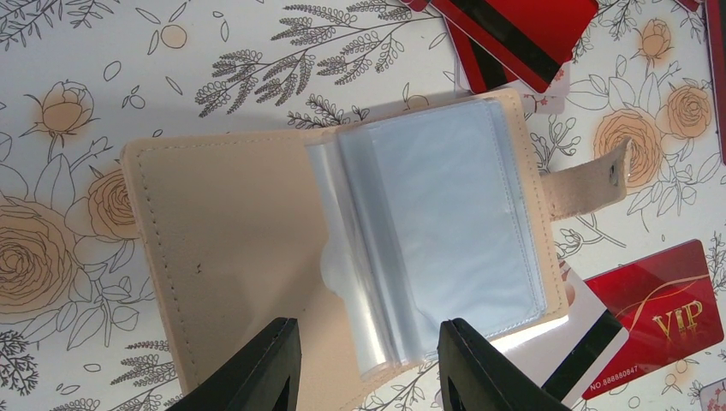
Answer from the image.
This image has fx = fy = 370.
Camera distance of the point at <15, 215>? Reply in plain English. The distance from the camera to the point at <15, 215> is 13.0cm.
What's the camera depth reading for the point at <138, 116>? Reply in plain English. Seen from the camera, the point at <138, 116> lies at a depth of 13.7cm.
Would you say the point at <58, 32> sits under 8cm away from the camera? True or false? false
